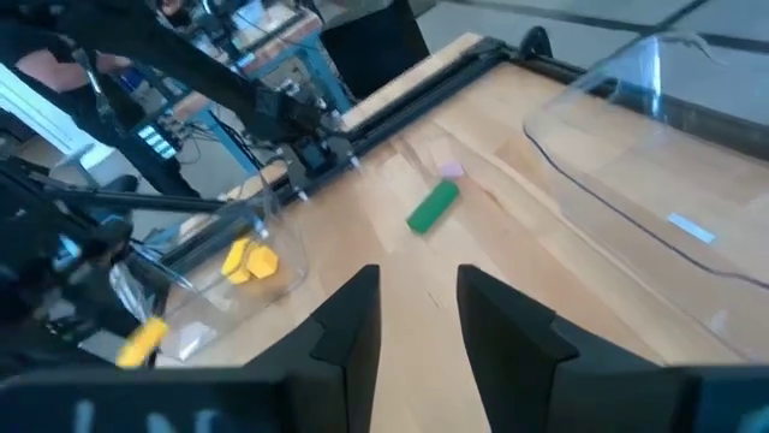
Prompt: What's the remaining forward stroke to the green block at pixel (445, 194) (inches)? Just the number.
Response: 14.5

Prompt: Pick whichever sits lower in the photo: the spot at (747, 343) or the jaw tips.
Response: the spot at (747, 343)

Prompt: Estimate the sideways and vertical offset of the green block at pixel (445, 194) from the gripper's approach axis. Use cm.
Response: right 6.7 and down 9.3

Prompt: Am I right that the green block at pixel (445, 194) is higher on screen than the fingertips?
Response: yes

